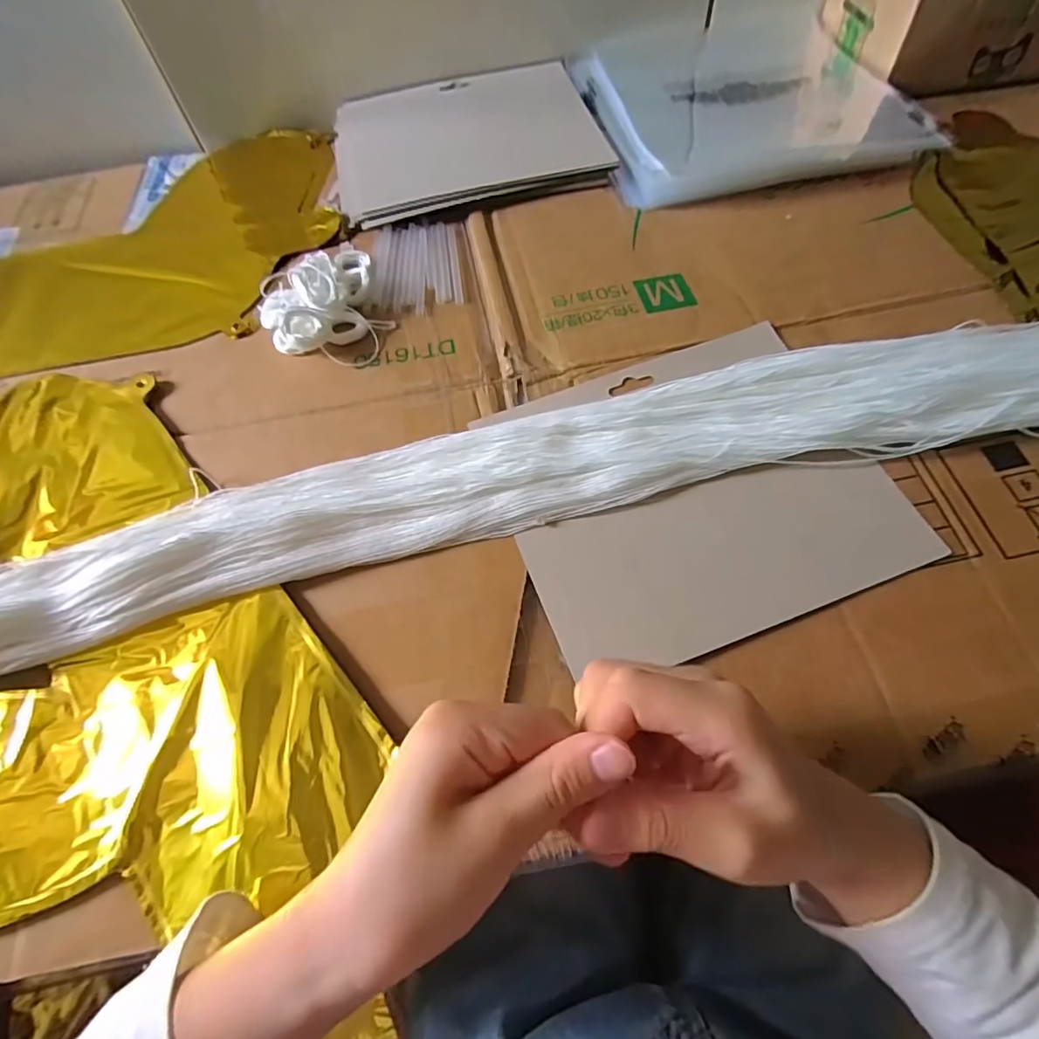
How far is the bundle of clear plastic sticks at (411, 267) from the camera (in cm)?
39.4
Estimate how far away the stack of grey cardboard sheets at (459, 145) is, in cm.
45.6
